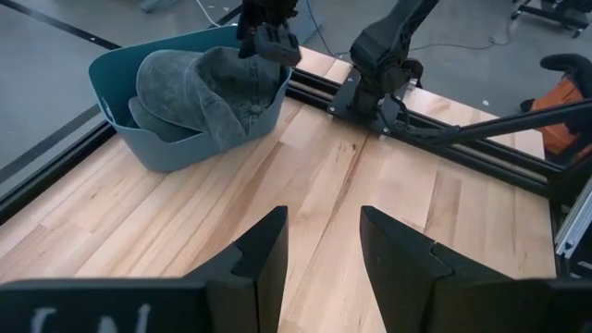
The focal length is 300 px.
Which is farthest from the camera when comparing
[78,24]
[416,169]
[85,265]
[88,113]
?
[78,24]

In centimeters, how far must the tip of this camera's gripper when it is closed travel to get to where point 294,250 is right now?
31.9

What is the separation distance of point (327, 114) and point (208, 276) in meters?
0.55

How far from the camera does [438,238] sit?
1.483 ft

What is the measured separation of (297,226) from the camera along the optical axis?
438mm

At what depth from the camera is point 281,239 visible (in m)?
0.09

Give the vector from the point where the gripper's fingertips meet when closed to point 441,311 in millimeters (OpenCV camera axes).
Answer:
(17, 8, -54)

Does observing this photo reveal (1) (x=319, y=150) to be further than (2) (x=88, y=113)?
No

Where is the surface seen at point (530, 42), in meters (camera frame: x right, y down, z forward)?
(2.162, -1.187, 2.759)

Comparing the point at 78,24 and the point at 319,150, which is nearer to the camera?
the point at 319,150

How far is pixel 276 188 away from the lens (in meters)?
0.47

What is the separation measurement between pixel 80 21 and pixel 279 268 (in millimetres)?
2909

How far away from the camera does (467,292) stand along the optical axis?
0.159 feet

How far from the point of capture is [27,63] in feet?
6.14

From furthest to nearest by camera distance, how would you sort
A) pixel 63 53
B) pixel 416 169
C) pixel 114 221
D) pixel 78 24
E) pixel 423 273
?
pixel 78 24
pixel 63 53
pixel 416 169
pixel 114 221
pixel 423 273

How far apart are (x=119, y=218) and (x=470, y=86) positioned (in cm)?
244.9

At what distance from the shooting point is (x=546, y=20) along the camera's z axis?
3.09 metres

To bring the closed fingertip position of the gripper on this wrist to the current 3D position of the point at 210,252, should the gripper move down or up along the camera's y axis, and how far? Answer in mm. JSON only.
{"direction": "down", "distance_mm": 91}

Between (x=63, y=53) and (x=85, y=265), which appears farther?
(x=63, y=53)

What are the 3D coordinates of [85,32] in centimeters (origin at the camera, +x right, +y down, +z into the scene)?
(-153.3, -98.3, 213.0)

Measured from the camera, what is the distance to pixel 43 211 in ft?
1.33

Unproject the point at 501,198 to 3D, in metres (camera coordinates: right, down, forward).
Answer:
(0.352, 0.050, 0.513)

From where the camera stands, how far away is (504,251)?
0.45 meters

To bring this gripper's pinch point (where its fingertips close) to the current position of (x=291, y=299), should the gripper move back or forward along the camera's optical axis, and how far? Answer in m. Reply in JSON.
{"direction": "forward", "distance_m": 0.265}

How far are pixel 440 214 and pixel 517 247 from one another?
12.2 cm

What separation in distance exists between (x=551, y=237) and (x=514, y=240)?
70 mm

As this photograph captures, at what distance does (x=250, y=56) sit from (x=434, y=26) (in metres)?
2.86
